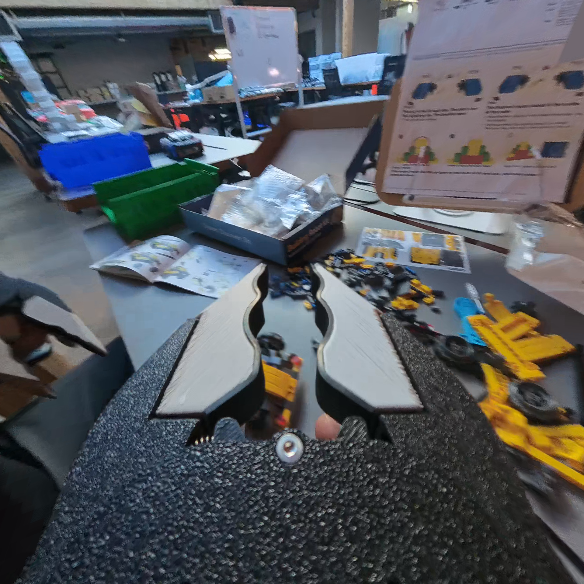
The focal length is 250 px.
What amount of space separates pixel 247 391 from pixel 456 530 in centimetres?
5.0

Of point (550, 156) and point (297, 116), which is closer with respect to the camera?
point (550, 156)

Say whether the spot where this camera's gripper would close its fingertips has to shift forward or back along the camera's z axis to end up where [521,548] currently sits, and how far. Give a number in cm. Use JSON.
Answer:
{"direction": "back", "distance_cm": 11.1}

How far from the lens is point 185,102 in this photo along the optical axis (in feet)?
12.528

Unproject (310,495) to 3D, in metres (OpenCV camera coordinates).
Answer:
(0.003, 0.037, 0.045)

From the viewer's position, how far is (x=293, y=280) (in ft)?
1.409

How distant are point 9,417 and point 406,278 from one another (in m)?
0.685

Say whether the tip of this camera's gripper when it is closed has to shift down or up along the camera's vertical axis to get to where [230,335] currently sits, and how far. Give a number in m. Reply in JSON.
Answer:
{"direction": "down", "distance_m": 0.029}

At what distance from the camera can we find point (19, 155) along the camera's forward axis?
353.4cm

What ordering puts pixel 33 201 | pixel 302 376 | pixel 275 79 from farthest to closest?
1. pixel 33 201
2. pixel 275 79
3. pixel 302 376

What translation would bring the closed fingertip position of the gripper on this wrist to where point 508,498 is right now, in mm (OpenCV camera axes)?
(43, 55, -105)

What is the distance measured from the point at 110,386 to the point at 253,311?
0.489 meters

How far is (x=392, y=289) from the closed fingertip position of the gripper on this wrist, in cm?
28.4

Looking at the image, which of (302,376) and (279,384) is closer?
(279,384)

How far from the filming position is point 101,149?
0.761 metres

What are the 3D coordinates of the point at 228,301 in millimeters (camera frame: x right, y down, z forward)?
(-27, 4, 103)

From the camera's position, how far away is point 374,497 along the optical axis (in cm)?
4.5

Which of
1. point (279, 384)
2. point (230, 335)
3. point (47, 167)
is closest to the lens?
point (230, 335)

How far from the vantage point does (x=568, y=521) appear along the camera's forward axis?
185 mm

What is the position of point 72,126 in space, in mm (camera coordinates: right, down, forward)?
(-2658, -2005, 2972)

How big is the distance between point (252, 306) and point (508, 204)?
20.42 inches

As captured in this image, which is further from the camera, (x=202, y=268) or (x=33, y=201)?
(x=33, y=201)

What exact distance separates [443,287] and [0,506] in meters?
0.598

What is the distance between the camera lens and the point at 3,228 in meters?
2.828

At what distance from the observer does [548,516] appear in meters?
0.188

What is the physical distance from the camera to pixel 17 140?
2.905 meters

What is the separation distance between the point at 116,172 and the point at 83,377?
27.17 inches
